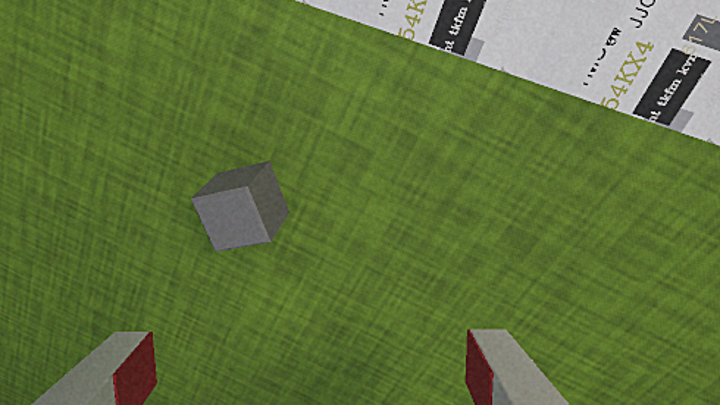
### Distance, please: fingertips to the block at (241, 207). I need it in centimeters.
4.8 cm.

